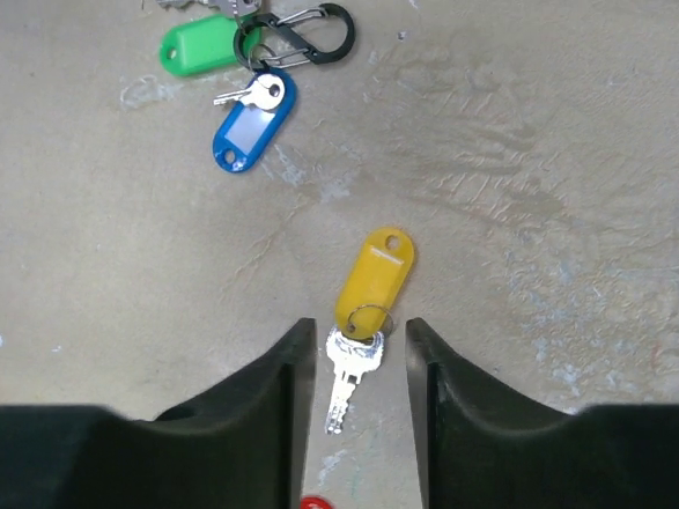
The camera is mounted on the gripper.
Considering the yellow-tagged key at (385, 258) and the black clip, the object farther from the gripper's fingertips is the black clip.
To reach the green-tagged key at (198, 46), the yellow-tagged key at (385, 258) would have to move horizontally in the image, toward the left.
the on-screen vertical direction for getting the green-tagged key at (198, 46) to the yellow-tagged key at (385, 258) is down
